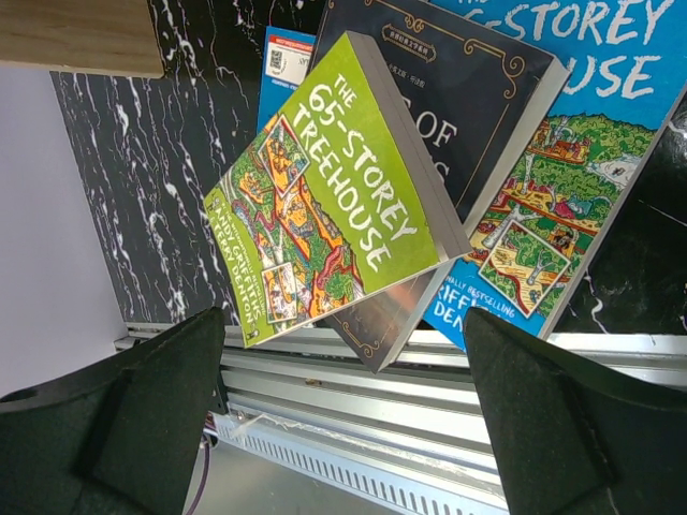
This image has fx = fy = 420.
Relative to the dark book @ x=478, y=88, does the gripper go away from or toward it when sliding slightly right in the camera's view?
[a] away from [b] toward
b
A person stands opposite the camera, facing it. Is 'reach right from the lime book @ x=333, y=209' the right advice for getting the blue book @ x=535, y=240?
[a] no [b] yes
a
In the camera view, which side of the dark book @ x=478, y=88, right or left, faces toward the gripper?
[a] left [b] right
a
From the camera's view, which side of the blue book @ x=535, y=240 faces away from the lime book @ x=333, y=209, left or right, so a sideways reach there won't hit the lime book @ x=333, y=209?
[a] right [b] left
a
